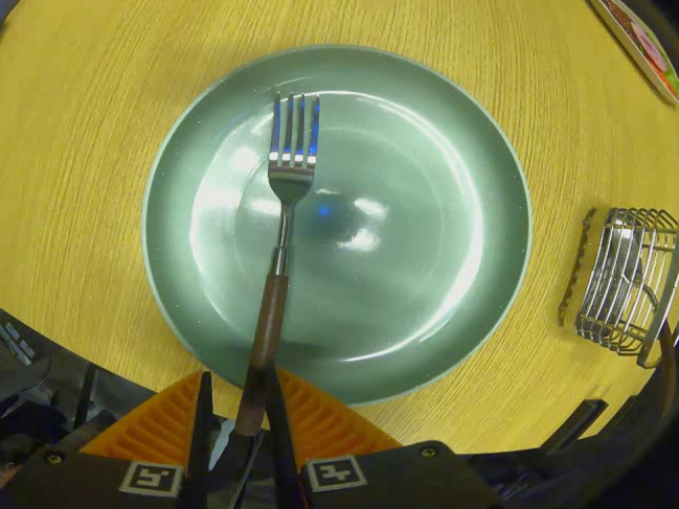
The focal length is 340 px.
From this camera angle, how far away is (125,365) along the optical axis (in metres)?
0.202

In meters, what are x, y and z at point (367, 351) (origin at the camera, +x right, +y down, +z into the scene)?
(0.020, 0.067, 0.205)

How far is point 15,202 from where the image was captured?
0.176 meters

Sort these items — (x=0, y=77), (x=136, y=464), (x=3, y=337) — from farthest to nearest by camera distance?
1. (x=3, y=337)
2. (x=0, y=77)
3. (x=136, y=464)

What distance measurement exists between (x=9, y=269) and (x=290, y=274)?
0.768 feet

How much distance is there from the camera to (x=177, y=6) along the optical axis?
0.548 feet

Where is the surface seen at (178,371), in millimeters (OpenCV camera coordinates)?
(-105, 95, 205)

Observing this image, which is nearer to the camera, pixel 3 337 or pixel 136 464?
pixel 136 464

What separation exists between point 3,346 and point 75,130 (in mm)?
1437

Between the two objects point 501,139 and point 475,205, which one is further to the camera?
point 475,205

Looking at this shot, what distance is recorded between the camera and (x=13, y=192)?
0.174m

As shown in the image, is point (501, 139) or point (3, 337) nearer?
point (501, 139)

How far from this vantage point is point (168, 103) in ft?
0.590

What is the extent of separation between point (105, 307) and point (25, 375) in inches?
53.28

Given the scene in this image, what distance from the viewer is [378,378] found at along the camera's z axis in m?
0.196

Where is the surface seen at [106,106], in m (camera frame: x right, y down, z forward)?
(-0.152, -0.120, 0.174)

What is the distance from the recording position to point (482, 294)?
0.195 m

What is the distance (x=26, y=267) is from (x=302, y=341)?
0.223 metres

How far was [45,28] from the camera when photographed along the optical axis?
0.151m

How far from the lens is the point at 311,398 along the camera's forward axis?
12.1cm

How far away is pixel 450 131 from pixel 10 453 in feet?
4.517

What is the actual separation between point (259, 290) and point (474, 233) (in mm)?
135

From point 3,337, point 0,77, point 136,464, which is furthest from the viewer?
point 3,337
